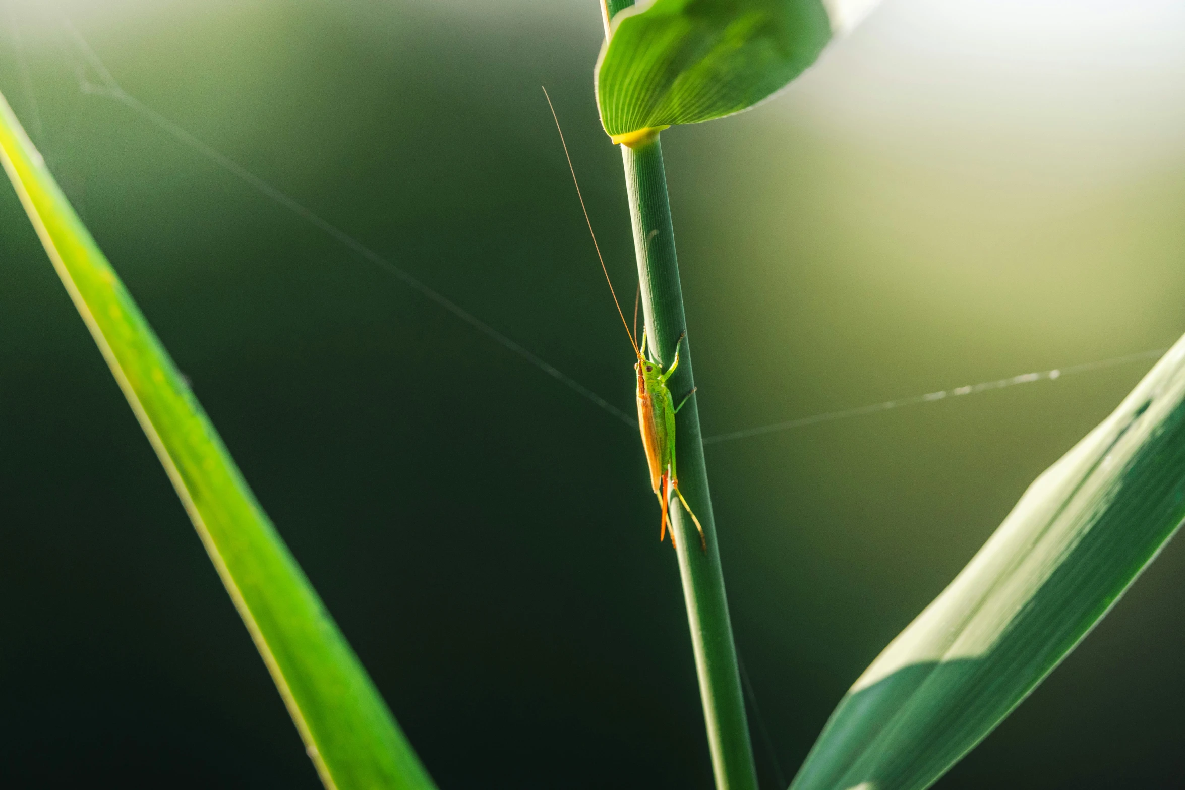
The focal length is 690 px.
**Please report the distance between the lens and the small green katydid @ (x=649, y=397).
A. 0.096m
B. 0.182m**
A.

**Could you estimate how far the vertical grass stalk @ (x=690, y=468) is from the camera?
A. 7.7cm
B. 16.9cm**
A.

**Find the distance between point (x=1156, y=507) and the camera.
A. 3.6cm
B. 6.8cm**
B.

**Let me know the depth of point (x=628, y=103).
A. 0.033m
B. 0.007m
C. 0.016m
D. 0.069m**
D.

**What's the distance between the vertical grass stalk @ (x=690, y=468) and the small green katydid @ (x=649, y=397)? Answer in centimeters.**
2.1cm

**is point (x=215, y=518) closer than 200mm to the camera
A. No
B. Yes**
B.

